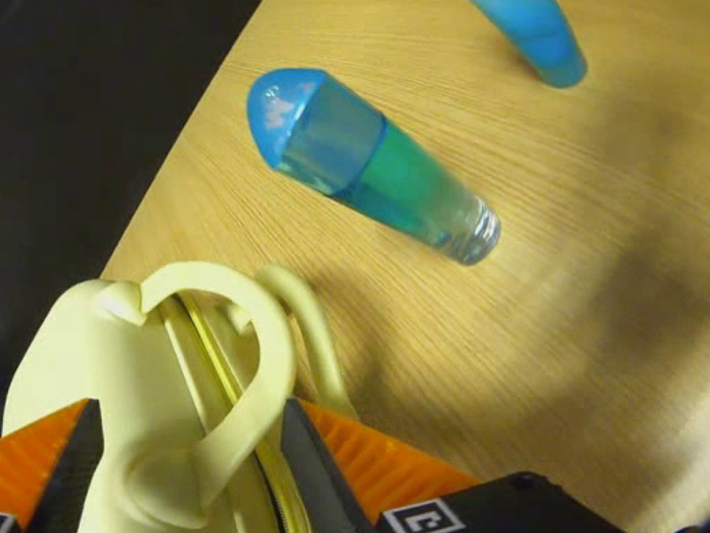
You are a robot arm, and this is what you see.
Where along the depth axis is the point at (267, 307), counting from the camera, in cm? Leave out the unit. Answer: 17.3
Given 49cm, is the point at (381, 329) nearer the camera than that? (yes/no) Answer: yes
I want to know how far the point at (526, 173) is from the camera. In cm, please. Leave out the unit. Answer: 23.2
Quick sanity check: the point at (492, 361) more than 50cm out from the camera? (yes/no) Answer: no
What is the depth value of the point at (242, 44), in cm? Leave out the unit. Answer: 56.2
